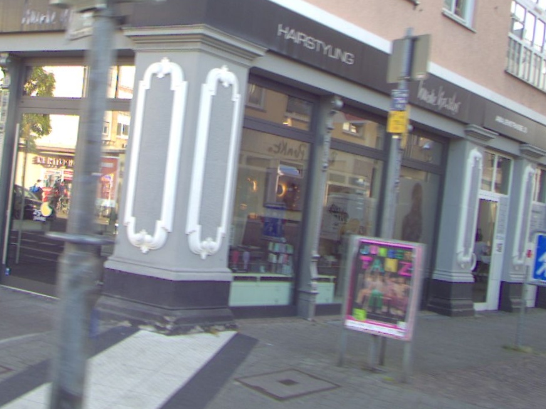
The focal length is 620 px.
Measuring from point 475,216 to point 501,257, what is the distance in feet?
6.40

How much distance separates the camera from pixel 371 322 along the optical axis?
6234mm

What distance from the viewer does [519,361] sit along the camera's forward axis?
313 inches

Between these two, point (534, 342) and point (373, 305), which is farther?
point (534, 342)

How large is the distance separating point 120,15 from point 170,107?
166 inches

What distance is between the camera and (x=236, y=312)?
7770 millimetres

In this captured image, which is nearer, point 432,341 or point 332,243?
point 432,341

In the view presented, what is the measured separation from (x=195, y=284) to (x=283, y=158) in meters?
5.34

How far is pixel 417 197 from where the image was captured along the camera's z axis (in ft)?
36.9

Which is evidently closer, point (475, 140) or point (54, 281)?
point (54, 281)

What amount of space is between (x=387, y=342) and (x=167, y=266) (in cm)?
241

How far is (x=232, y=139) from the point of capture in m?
7.03

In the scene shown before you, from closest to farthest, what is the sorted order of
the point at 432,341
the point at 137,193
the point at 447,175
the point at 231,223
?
the point at 137,193, the point at 231,223, the point at 432,341, the point at 447,175

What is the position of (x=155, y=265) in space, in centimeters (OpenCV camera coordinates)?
(-128, 63, 662)

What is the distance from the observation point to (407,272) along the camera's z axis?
614 cm

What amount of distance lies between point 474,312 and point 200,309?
264 inches

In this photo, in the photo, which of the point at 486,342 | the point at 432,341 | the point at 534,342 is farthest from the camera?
the point at 534,342

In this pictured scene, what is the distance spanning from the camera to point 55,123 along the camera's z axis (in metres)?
11.7

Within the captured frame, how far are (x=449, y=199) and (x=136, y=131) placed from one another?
6820 millimetres

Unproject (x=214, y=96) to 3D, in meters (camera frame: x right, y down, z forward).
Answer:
(-0.66, -1.13, 6.76)

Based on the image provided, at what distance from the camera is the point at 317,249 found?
8747mm

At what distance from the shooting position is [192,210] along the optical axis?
6.70 metres

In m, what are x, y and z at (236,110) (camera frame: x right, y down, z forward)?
(-0.43, -1.02, 7.03)
